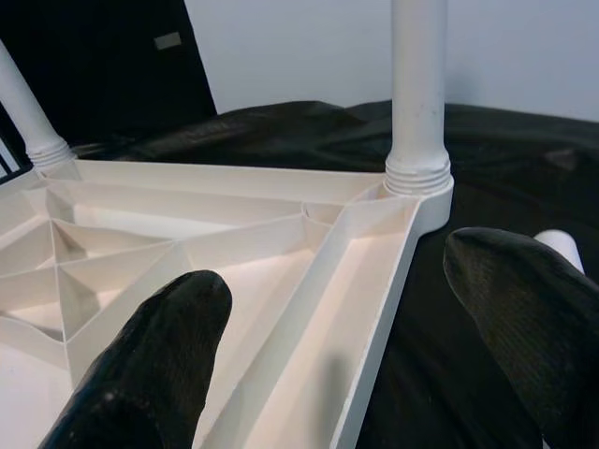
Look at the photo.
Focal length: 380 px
The range from the camera to the spot at (x=409, y=327) is 9.0 inches.
The distance from the camera to the spot at (x=312, y=43) comes out to 22.8 inches.
Of the spot at (x=328, y=314) and the spot at (x=163, y=263), the camera is farther from the spot at (x=163, y=263).
In the real scene, the spot at (x=572, y=318) and the spot at (x=312, y=43) are separated by 23.3 inches, point to point.
Given the spot at (x=572, y=318) and the spot at (x=301, y=58), the farther one from the lens is the spot at (x=301, y=58).
Between the spot at (x=301, y=58) and the spot at (x=163, y=263), the distance is 17.5 inches.
The distance from the camera to the spot at (x=217, y=282) comes out to 3.8 inches.
The spot at (x=409, y=327) and the spot at (x=217, y=282) sit about 6.5 inches from each other.
